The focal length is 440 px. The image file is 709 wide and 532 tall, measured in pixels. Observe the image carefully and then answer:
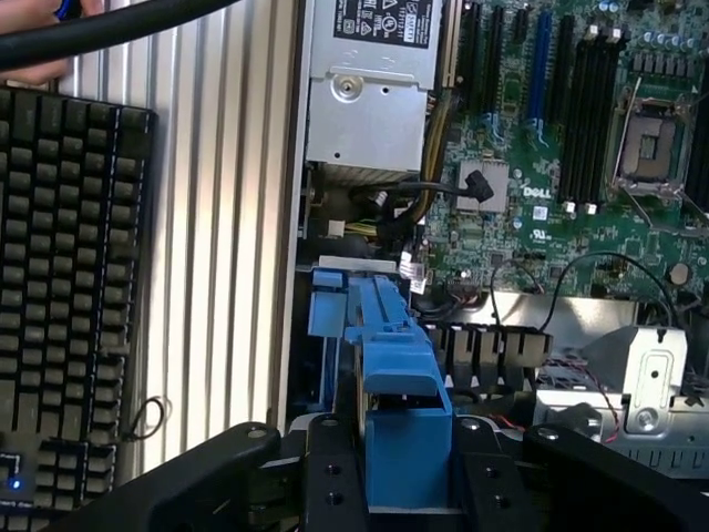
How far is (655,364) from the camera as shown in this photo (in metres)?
0.34

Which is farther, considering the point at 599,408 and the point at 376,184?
the point at 599,408

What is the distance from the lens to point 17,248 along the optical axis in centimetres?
35.3

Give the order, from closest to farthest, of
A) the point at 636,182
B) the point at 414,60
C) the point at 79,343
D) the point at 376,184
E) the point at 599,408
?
the point at 414,60
the point at 376,184
the point at 599,408
the point at 79,343
the point at 636,182

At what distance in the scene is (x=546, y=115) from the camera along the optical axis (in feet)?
1.27

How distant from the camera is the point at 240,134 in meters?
0.39

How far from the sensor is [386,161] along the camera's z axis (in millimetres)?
236

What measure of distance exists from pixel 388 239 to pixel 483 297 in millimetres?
121

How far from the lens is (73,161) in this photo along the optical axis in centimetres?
35.2

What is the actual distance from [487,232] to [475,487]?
0.34 metres

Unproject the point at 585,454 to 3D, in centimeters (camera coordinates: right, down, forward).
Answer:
(5.1, 4.0, 9.4)

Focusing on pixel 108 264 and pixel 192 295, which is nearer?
pixel 108 264

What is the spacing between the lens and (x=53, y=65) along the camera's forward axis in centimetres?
35.0

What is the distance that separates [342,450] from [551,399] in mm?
291

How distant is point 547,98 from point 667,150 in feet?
0.41

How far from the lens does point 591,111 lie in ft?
1.28

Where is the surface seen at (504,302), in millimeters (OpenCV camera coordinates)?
(144, 30, 417)

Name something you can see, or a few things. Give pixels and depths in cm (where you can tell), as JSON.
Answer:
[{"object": "black keyboard", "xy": [68, 276], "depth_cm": 36.0}, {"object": "disk", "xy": [397, 354]}]
